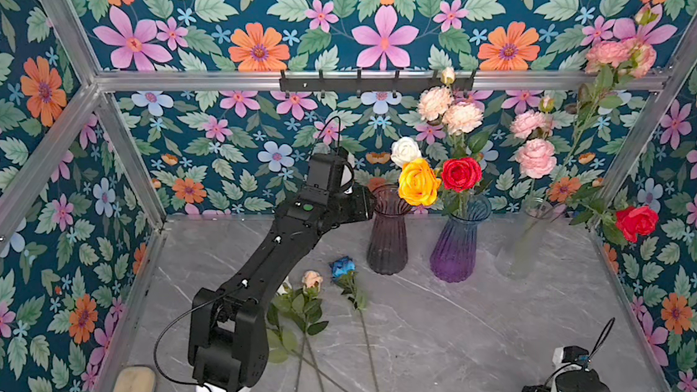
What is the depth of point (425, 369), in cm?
94.9
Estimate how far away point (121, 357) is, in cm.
99.9
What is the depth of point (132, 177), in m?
1.123
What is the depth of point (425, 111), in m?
0.889
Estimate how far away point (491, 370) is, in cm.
95.0
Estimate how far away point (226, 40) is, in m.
0.890
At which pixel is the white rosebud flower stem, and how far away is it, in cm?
(404, 149), 74.4 cm
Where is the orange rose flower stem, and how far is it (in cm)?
(419, 184), 70.0 cm
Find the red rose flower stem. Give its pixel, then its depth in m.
(624, 226), 0.714 m
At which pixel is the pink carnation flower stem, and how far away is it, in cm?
(536, 153), 87.4 cm
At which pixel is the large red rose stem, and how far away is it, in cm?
(462, 174), 69.4 cm
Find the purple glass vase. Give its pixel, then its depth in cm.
(454, 254), 102.0 cm
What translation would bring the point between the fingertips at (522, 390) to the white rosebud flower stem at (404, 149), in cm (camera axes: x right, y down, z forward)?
-22.4, -41.8, -8.3
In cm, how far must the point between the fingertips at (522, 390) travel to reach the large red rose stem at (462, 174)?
41.5
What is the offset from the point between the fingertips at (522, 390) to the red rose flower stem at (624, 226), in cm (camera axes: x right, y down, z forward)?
11.9, -29.0, -11.2
